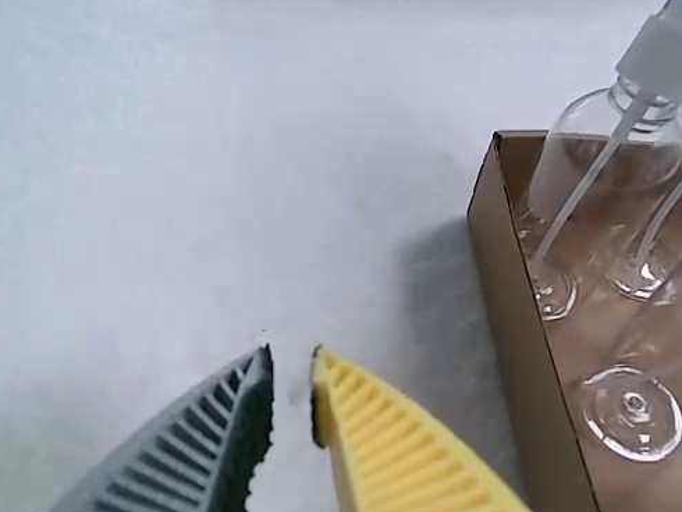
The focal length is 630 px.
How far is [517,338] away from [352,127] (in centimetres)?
15.0

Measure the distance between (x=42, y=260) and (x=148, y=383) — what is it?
7.8 cm

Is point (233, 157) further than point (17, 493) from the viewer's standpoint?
Yes

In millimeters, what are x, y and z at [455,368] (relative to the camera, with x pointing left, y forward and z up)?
(-46, 255, -45)

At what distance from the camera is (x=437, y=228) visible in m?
0.297

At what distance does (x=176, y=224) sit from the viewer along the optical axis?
0.944ft

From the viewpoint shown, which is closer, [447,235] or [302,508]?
[302,508]

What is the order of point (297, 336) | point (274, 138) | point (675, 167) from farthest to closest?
point (274, 138) > point (297, 336) > point (675, 167)

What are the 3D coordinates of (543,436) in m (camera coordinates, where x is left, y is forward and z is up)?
(-0.066, 0.211, -0.059)

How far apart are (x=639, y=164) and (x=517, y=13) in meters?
0.232

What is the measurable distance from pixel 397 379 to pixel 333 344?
0.029m

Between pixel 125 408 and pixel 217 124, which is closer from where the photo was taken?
pixel 125 408

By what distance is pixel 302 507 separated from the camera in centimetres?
22.0

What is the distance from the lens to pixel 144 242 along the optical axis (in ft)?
0.918

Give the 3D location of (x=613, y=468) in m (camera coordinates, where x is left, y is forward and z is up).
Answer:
(-0.100, 0.239, -0.078)

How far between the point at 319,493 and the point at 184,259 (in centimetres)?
11.6

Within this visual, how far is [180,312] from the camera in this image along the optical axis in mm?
260

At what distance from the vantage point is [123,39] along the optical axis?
1.186ft

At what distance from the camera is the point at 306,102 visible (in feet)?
1.122

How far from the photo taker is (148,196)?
0.295m

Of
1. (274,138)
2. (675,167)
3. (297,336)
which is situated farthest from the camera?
(274,138)

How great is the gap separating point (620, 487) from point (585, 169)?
117 millimetres

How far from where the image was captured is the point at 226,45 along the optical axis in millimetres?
365
